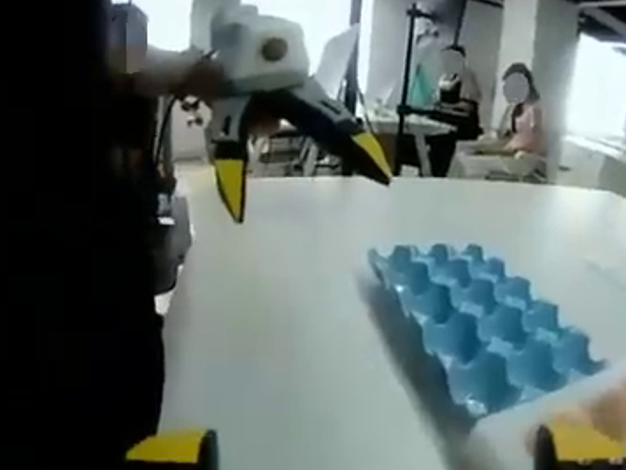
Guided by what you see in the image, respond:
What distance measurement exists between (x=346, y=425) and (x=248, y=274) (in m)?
0.227

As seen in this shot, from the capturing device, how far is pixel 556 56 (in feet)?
11.091

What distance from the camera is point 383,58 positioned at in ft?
13.368

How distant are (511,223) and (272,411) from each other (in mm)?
529

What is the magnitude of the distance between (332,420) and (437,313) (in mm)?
138

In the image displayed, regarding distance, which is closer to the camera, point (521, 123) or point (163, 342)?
point (163, 342)

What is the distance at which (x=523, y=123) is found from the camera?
2.094 metres

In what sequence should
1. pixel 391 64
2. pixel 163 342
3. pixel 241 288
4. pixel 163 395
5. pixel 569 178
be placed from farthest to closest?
pixel 391 64 > pixel 569 178 > pixel 241 288 > pixel 163 342 > pixel 163 395

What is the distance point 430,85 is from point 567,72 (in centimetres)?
320.1

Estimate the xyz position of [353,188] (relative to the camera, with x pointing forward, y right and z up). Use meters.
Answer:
(0.736, 0.080, 0.094)

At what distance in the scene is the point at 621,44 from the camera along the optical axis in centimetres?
326.6

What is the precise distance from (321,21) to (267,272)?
3.792 meters

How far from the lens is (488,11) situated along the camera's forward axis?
12.343ft

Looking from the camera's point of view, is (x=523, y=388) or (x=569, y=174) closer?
(x=523, y=388)

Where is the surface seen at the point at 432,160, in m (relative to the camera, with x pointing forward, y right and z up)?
(2.401, 0.804, 0.522)

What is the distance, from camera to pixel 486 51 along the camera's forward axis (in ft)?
12.839

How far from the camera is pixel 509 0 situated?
11.576 ft

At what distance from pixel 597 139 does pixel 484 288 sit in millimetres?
4957

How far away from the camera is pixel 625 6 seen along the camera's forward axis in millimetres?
2621

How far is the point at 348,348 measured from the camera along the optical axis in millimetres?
296

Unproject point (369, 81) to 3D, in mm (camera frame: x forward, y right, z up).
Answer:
(4159, 621, 1866)

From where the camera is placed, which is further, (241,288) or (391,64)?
(391,64)

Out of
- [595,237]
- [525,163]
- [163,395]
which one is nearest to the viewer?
[163,395]
